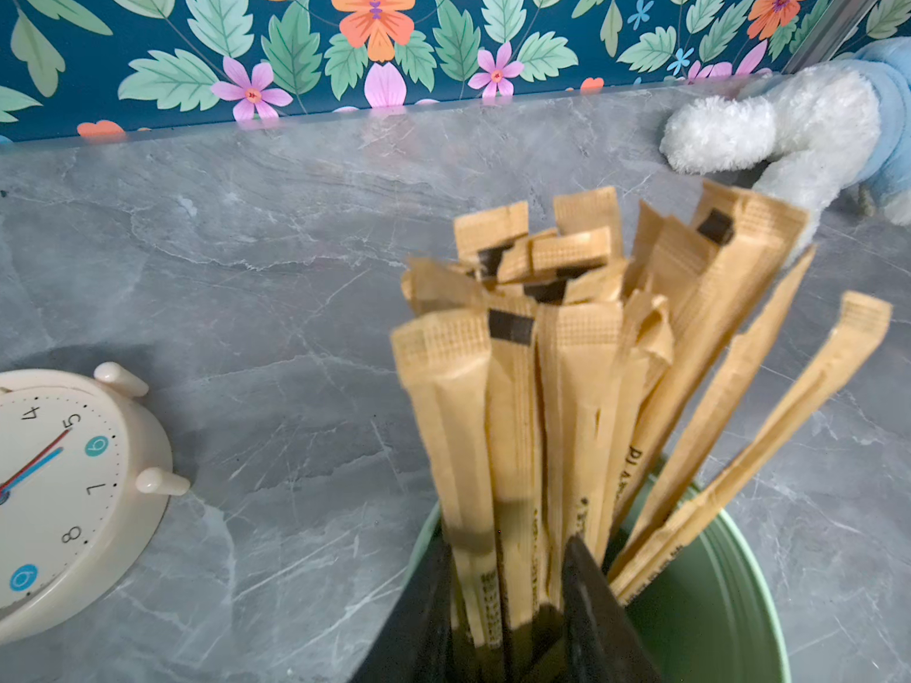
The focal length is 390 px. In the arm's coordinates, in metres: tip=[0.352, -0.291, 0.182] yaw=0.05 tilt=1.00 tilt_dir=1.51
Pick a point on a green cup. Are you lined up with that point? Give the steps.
Green cup: pixel (738, 640)
Going straight down, the gripper lands at: (512, 556)
Gap right in the image ~ 0.066 m
Gap up in the image ~ -0.018 m
Image right, in the arm's axes = (cos(yaw), sin(yaw)) = (cos(0.05), sin(0.05)) = (0.999, 0.050)
Image up, in the arm's axes = (-sin(yaw), cos(yaw)) = (-0.050, 0.999)
Move = gap right * image right + gap up * image up = 0.066 * (0.999, 0.050) + (-0.018) * (-0.050, 0.999) = (0.067, -0.015) m
Target = tip + move = (0.352, -0.291) + (0.067, -0.015) = (0.419, -0.306) m
Distance to move = sqrt(0.067**2 + (-0.015)**2) = 0.069 m
Lined up (within 0.02 m)? 0.069 >= 0.02, so no
